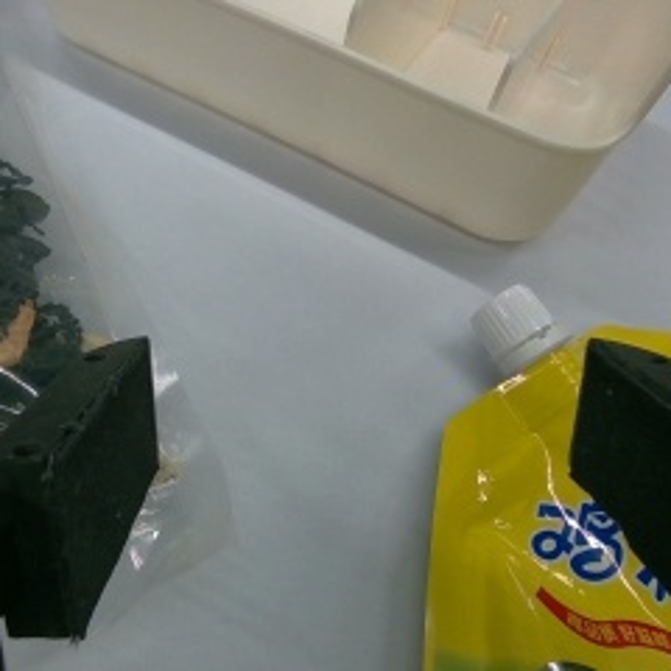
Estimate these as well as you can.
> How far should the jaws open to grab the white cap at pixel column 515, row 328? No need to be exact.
2 cm.
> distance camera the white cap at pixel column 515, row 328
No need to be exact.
16 cm.
